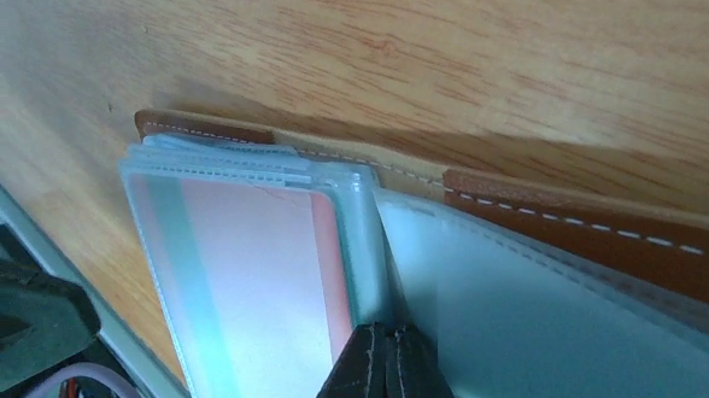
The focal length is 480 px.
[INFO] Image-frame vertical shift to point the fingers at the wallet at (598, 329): up
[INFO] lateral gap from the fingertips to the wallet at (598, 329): 1.2 inches to the right
